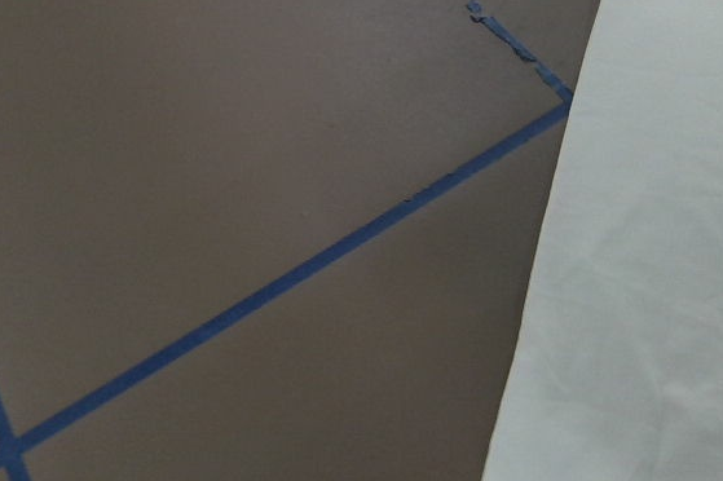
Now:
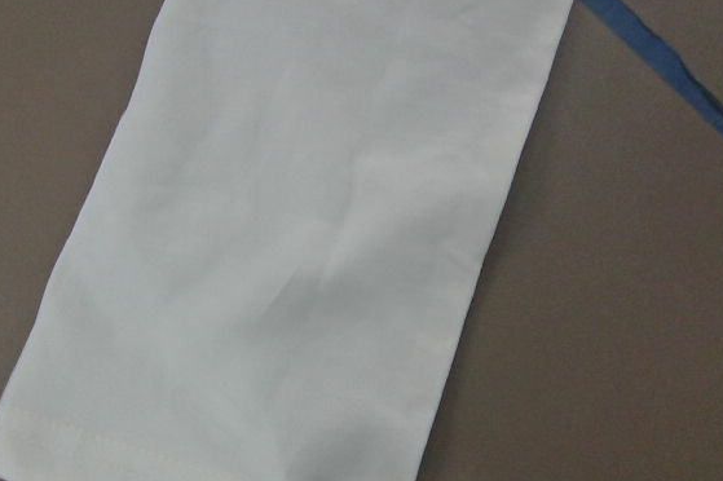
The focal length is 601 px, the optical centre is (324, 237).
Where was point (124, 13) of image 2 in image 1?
[491, 277]
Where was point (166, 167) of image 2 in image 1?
[538, 379]
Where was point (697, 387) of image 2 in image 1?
out of view
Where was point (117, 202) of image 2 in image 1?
[510, 399]
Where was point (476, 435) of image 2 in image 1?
out of view
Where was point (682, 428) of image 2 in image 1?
out of view
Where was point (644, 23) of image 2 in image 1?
out of view
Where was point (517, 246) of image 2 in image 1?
out of view
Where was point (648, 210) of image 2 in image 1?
out of view
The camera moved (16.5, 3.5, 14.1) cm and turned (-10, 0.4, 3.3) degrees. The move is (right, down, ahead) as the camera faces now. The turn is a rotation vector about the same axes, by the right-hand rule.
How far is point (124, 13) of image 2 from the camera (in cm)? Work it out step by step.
Match in image 1: (491, 277)
Lens distortion: small
With the camera's turn undone = (491, 277) rotated by (10, -0.4, -3.3) degrees = (486, 162)
Shift in x = 486 - 124 = 362 px
Pixels from centre = 486 - 324 = 162 px
Depth = (focal length * move right - pixels from centre * move ahead) / shift = (601 * 16.5 - 162 * 14.1) / 362 = (9916.5 - 2284.2) / 362 = 7632.3 / 362 = 21.1 cm
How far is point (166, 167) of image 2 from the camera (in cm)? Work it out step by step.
Match in image 1: (538, 379)
Lens distortion: small
With the camera's turn undone = (538, 379) rotated by (10, -0.4, -3.3) degrees = (533, 259)
Shift in x = 533 - 166 = 367 px
Pixels from centre = 533 - 324 = 209 px
Depth = (focal length * move right - pixels from centre * move ahead) / shift = (601 * 16.5 - 209 * 14.1) / 367 = (9916.5 - 2946.9) / 367 = 6969.6 / 367 = 19.0 cm
